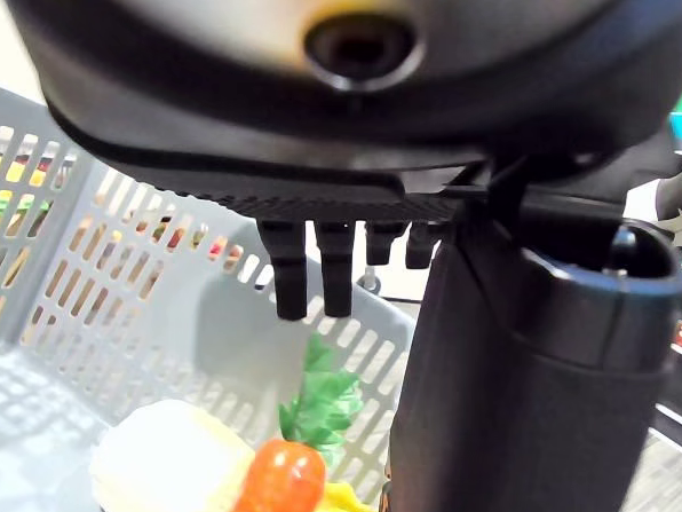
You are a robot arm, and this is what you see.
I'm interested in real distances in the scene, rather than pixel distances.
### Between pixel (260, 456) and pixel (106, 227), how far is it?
~19.8 centimetres.

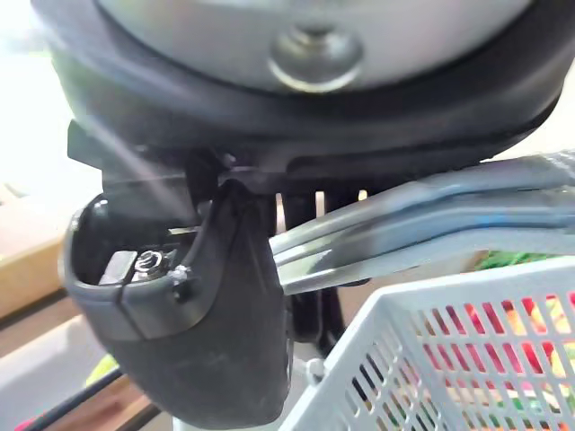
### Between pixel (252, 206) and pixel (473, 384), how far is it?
~31.4 centimetres.

